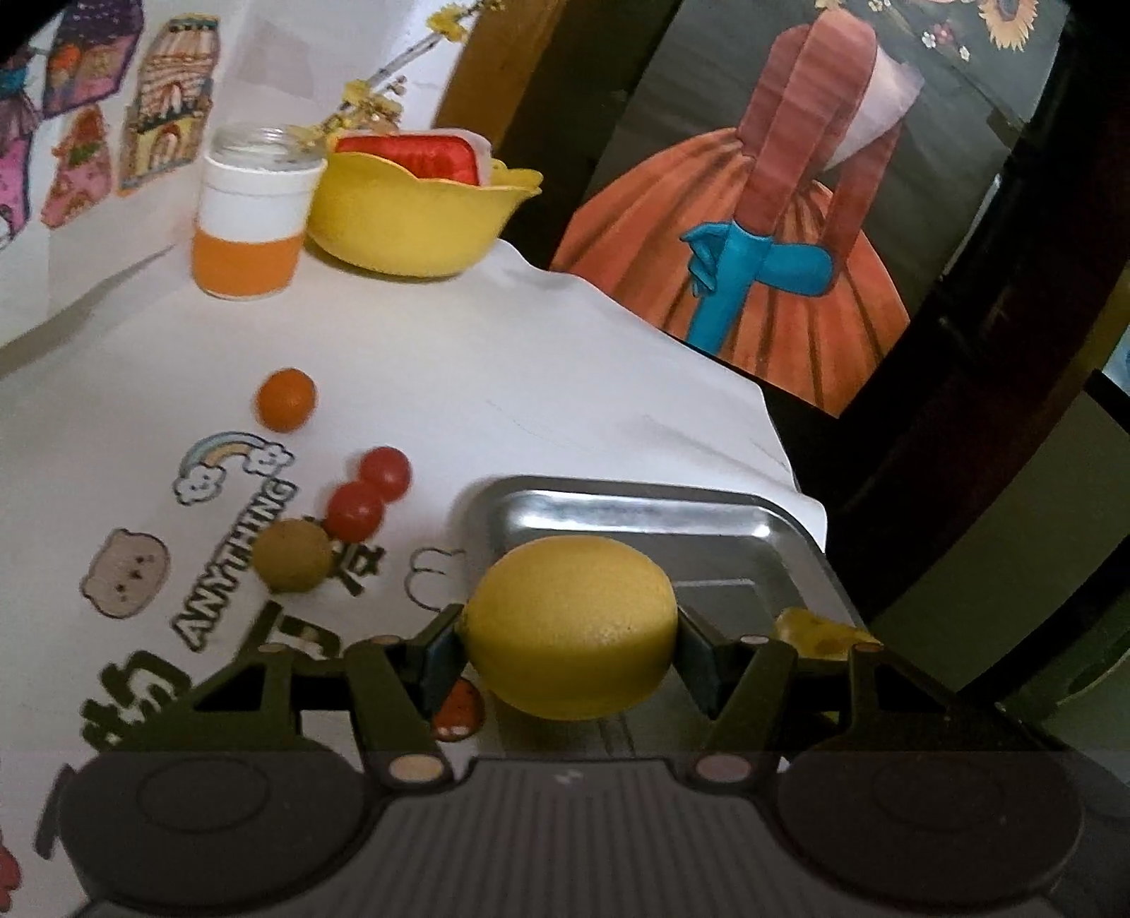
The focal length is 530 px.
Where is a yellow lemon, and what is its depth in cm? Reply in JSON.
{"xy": [568, 632], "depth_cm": 12.2}
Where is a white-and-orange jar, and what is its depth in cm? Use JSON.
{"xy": [251, 226], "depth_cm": 24.4}
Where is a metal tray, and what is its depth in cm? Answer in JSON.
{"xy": [635, 515], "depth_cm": 26.6}
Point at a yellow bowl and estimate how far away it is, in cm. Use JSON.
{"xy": [417, 219], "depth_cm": 31.9}
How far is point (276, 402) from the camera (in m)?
0.208
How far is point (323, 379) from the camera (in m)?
0.261
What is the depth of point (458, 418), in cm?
28.5
